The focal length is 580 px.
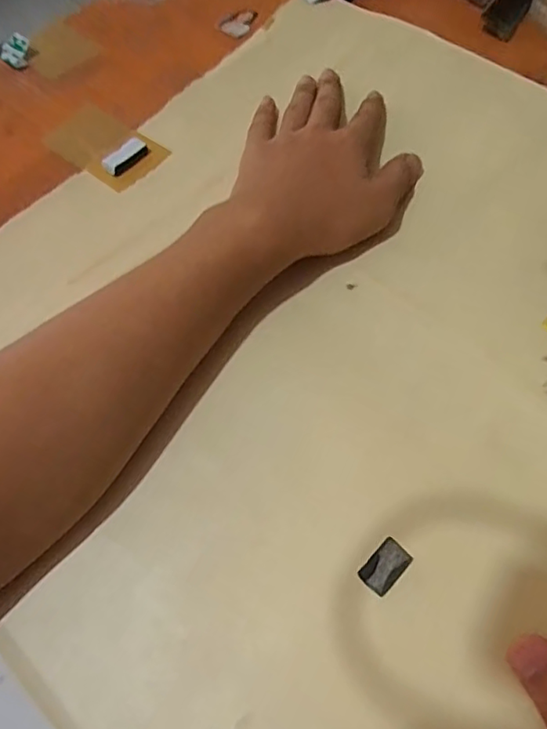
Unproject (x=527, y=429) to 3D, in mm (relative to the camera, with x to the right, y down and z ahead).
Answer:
(127, 32, 290)

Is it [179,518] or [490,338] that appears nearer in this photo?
[179,518]

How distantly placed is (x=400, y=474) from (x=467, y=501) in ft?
0.108

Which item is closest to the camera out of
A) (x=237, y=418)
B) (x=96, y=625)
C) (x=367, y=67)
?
(x=96, y=625)

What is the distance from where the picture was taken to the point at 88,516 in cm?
26.8

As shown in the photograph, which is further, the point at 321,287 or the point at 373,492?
the point at 321,287

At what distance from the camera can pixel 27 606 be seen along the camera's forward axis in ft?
0.855

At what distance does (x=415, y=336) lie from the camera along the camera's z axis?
0.322 m

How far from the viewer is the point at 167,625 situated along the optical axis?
25.2cm

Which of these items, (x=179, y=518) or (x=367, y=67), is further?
(x=367, y=67)

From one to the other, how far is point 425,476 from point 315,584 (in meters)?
0.073

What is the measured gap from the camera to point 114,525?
0.274 metres

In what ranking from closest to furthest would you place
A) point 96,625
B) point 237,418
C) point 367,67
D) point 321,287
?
1. point 96,625
2. point 237,418
3. point 321,287
4. point 367,67

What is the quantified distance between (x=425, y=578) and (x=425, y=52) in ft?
1.222

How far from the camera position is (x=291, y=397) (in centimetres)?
30.2

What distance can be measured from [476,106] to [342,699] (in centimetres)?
37.3

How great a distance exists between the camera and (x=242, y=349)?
1.035ft

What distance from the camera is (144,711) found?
23.4cm

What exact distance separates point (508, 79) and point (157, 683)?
42.6 cm

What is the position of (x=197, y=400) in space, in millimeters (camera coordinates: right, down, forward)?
(-39, 19, 300)

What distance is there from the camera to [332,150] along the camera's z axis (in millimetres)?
344

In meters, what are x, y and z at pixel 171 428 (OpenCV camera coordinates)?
(-0.051, 0.032, 0.290)

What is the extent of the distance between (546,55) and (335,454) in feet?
1.192
